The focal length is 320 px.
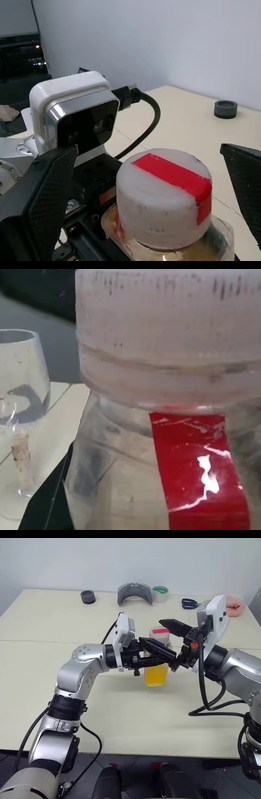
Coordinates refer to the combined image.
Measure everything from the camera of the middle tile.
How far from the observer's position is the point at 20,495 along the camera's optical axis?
13.02 inches

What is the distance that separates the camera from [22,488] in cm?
32.8

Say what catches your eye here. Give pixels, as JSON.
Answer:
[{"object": "wine glass", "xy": [9, 386]}]

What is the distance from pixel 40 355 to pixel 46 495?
214mm

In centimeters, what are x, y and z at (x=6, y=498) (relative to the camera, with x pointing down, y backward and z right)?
(10.3, -32.5, -12.7)

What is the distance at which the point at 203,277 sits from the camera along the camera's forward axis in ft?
0.186

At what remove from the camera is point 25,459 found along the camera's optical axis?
313 mm

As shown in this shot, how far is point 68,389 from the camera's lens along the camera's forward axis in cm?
57.5

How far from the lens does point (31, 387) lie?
10.27 inches

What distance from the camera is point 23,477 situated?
1.056 feet

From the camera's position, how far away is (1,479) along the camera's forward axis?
35.2 centimetres

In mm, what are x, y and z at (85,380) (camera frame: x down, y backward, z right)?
(-4, -67, -9)

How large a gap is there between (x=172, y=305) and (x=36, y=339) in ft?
0.731
